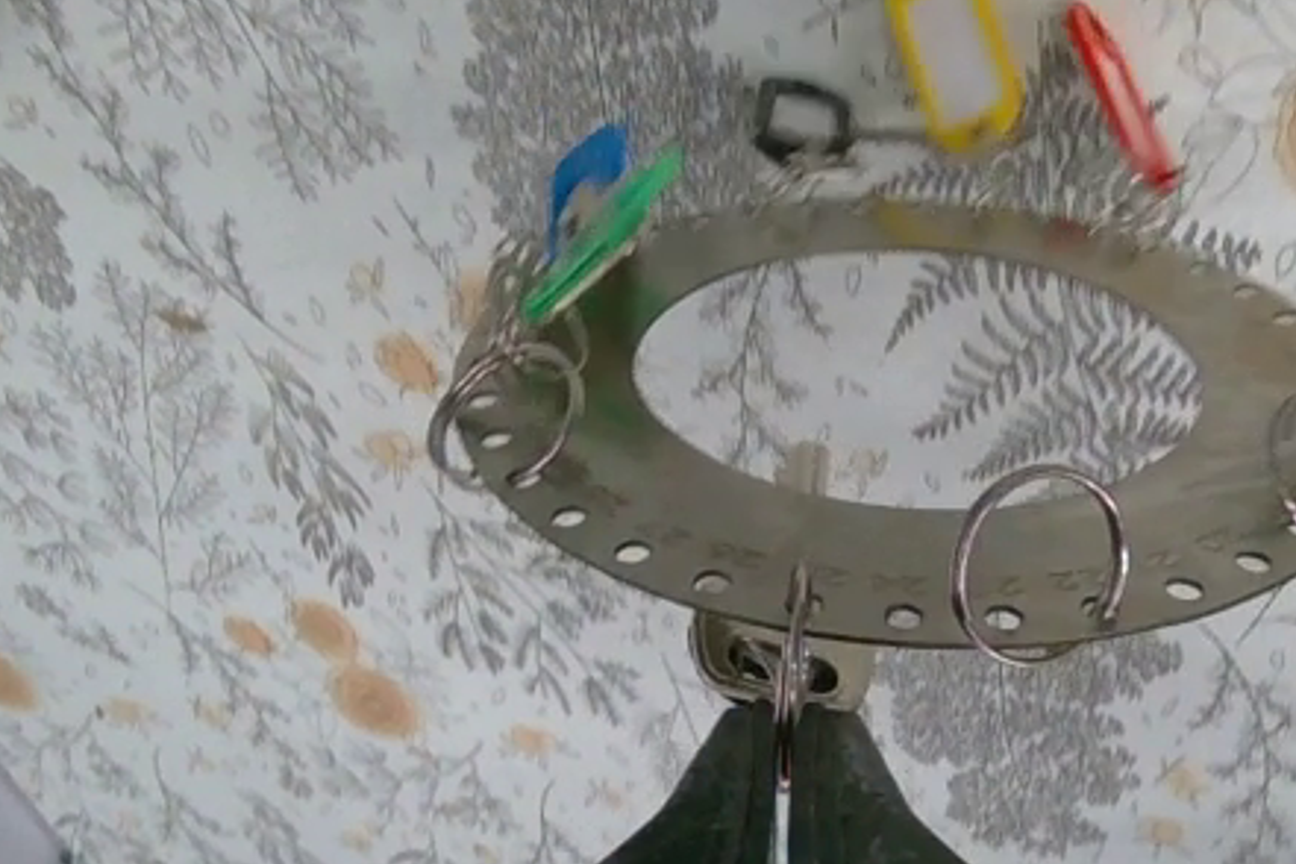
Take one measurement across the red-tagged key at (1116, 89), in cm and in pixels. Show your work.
Actual size ≈ 4.7 cm
Edge pixels: (1072, 2), (1166, 188)
Apparent size = sqrt((1166 - 1072)^2 + (188 - 2)^2) = 208 px
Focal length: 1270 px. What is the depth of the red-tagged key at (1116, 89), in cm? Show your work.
Distance = focal length * actual size / apparent size = 1270 * 4.7 / 208 = 28.7 cm
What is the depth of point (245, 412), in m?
0.423
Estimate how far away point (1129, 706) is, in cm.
41.4
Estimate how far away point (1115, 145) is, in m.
0.298
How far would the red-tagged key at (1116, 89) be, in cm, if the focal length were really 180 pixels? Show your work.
Distance = focal length * actual size / apparent size = 180 * 4.7 / 208 = 4.1 cm
